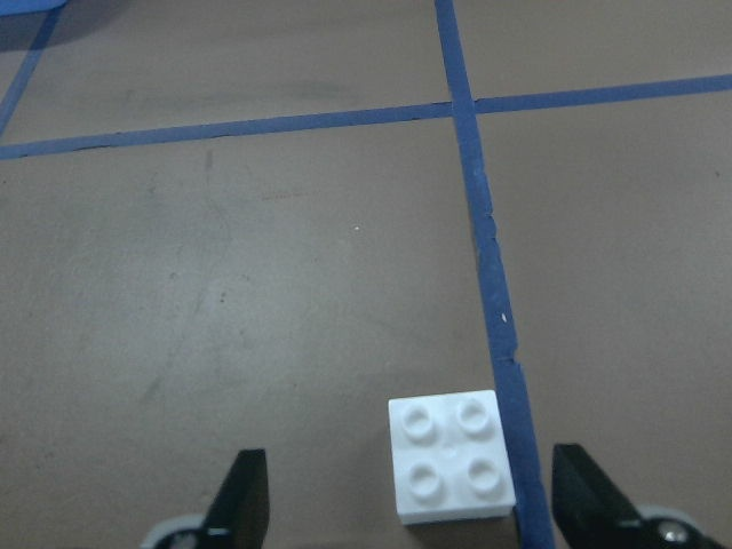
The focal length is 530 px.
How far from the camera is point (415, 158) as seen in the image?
9.31 inches

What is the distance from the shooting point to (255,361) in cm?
19.2

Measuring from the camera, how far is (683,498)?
154 millimetres

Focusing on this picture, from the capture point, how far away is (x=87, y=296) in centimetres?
21.5

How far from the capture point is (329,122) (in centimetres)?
25.4

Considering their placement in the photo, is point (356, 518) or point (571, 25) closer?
point (356, 518)

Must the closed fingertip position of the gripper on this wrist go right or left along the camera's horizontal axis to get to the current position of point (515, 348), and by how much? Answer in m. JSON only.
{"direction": "right", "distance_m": 0.039}

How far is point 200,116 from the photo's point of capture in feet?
0.876

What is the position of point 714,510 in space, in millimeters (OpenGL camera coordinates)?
(99, -68, -151)

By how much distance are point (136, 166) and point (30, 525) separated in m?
0.156

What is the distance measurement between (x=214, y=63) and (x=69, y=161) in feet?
0.300

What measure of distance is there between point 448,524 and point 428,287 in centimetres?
8.1

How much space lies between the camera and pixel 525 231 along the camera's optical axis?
8.25 inches

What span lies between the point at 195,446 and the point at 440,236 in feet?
0.389

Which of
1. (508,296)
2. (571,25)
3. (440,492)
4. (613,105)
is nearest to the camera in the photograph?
(440,492)

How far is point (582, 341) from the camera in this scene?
18.3cm

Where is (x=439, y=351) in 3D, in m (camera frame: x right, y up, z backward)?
(0.025, -0.027, -0.186)

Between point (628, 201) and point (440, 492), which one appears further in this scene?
point (628, 201)

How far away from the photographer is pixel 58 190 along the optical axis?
24.9 cm

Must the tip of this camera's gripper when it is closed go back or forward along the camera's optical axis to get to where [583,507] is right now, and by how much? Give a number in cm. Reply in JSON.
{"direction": "back", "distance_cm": 3.4}

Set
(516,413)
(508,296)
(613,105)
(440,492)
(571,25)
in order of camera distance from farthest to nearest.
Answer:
(571,25) > (613,105) > (508,296) > (516,413) > (440,492)

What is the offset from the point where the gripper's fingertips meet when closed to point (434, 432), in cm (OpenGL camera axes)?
(0.7, 1.2, 0.8)

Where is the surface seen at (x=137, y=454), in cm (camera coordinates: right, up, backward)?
(-7.7, -6.0, -17.8)

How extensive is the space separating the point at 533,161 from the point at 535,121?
0.025 meters

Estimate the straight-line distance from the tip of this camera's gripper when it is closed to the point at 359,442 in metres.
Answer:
0.020

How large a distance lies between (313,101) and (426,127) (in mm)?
59
